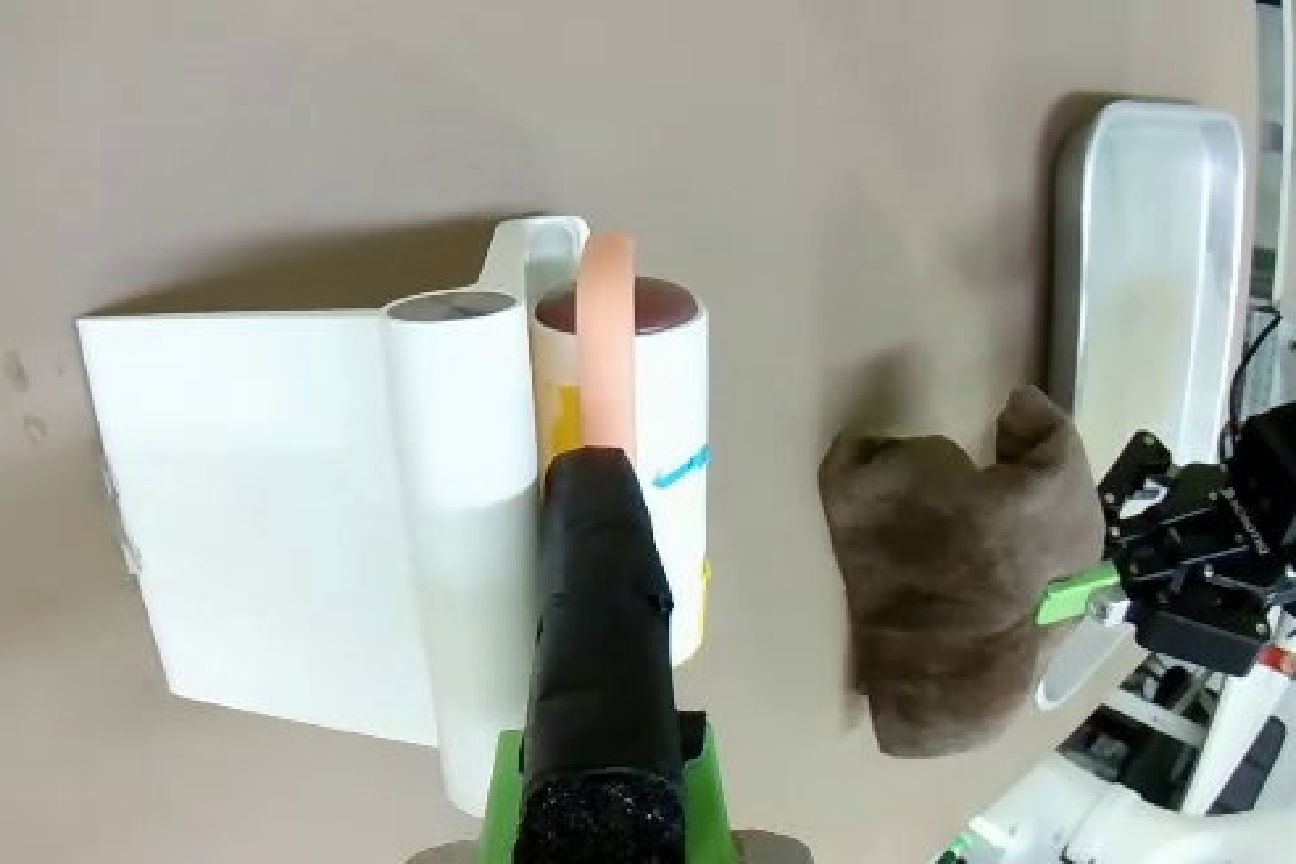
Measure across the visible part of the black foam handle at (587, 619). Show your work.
Physical span ≈ 1.9 cm
Endpoints: (541, 619), (667, 619)
Apparent span = 667 - 541 = 126 px
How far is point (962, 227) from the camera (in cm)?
37.8
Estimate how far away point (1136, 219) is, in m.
0.478
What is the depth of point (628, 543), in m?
0.156
